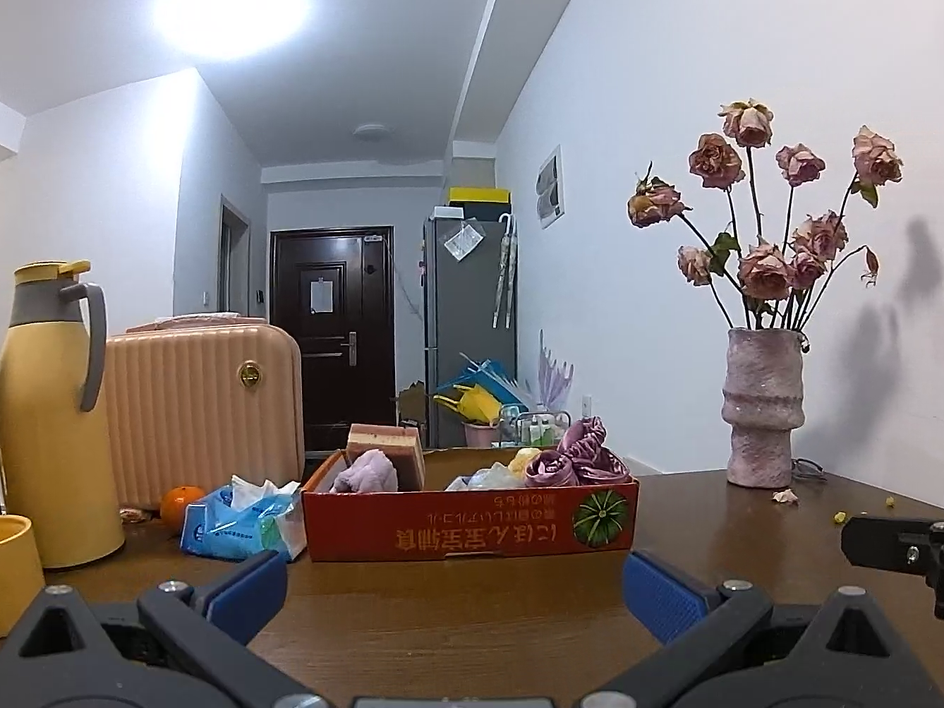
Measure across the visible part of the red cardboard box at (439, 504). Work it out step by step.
Physical size ≈ 32.1 cm
Edges: (303, 508), (637, 499)
Apparent size = √((637 − 303)² + (508 − 499)²) = 334 px
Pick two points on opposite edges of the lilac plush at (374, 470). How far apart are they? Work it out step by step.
Physical size ≈ 5.2 cm
Edges: (340, 472), (395, 470)
Apparent size = √((395 − 340)² + (472 − 470)²) = 55 px
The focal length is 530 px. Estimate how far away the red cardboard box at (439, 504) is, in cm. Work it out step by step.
Distance from the camera = focal length × physical size ÷ apparent size = 530 × 32.1 ÷ 334 = 50.9 cm
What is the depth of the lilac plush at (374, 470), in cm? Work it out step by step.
Distance from the camera = focal length × physical size ÷ apparent size = 530 × 5.2 ÷ 55 = 50.1 cm
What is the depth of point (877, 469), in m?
0.66
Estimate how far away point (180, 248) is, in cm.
254.4
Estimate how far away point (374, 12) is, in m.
2.07
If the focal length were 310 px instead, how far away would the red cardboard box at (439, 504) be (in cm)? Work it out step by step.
Distance from the camera = focal length × physical size ÷ apparent size = 310 × 32.1 ÷ 334 = 29.8 cm
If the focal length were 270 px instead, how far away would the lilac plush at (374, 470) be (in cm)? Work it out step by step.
Distance from the camera = focal length × physical size ÷ apparent size = 270 × 5.2 ÷ 55 = 25.5 cm
